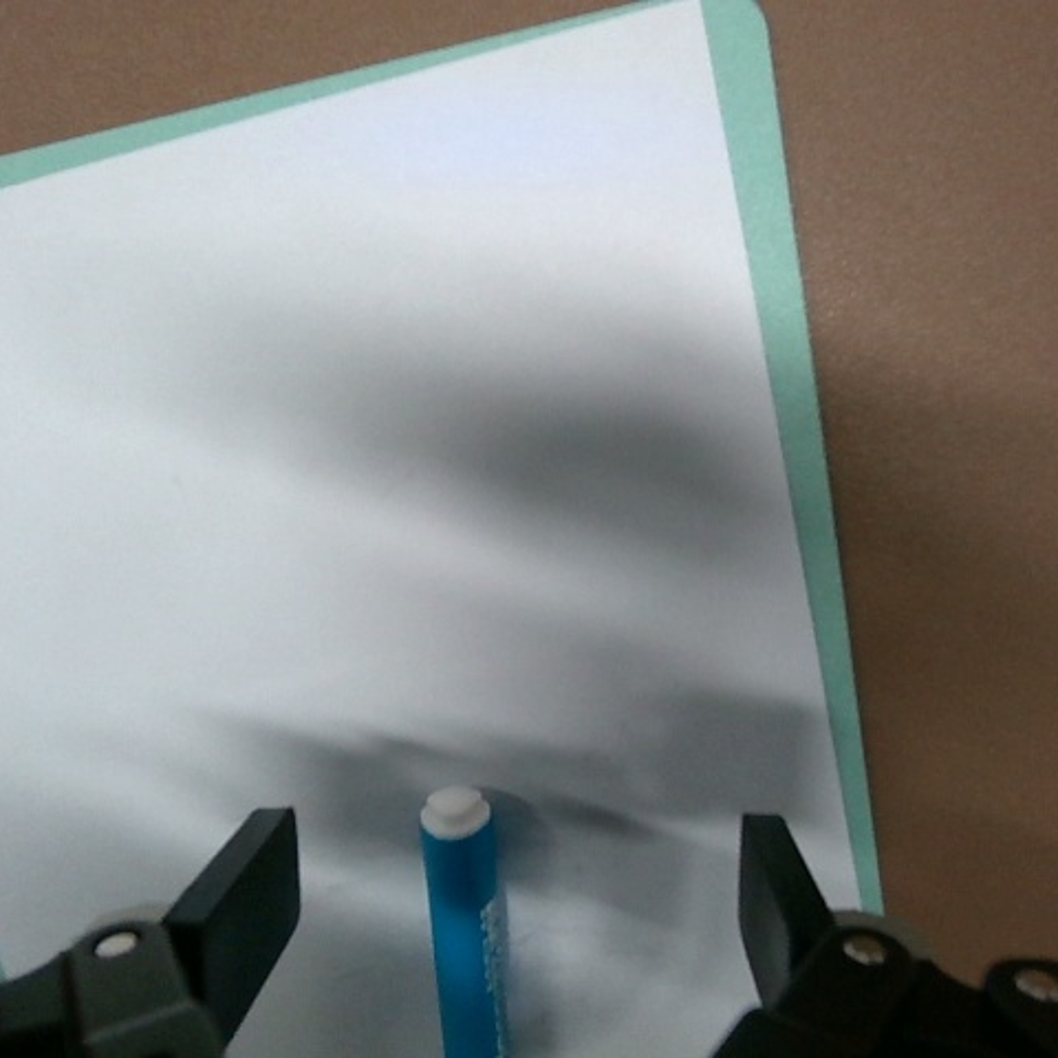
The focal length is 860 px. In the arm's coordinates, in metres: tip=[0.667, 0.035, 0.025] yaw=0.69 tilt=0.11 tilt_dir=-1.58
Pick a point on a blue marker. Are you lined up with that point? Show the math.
Blue marker: pixel (457, 821)
Where the gripper would land: (542, 777)
Gap right in the image ~ -0.017 m
Gap up in the image ~ -0.007 m
Image right, in the arm's axes = (cos(yaw), sin(yaw)) = (cos(0.69), sin(0.69)) = (0.771, 0.637)
Image up, in the arm's axes = (-sin(yaw), cos(yaw)) = (-0.637, 0.771)
Move = gap right * image right + gap up * image up = -0.017 * (0.771, 0.637) + (-0.007) * (-0.637, 0.771) = (-0.009, -0.016) m
New position = tip + move = (0.667, 0.035) + (-0.009, -0.016) = (0.658, 0.019) m
Length of the move = sqrt((-0.009)**2 + (-0.016)**2) = 0.018 m
Lined up (within 0.02 m)? 0.018 < 0.02, so yes
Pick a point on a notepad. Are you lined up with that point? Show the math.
Notepad: pixel (349, 439)
Where the gripper would land: (542, 777)
Gap right in the image ~ -0.038 m
Gap up in the image ~ 0.075 m
Image right, in the arm's axes = (cos(yaw), sin(yaw)) = (cos(0.69), sin(0.69)) = (0.771, 0.637)
Image up, in the arm's axes = (-sin(yaw), cos(yaw)) = (-0.637, 0.771)
Move = gap right * image right + gap up * image up = -0.038 * (0.771, 0.637) + 0.075 * (-0.637, 0.771) = (-0.077, 0.034) m
New position = tip + move = (0.667, 0.035) + (-0.077, 0.034) = (0.590, 0.069) m
Length of the move = sqrt((-0.077)**2 + 0.034**2) = 0.084 m
Lined up (within 0.02 m)? 0.084 >= 0.02, so no
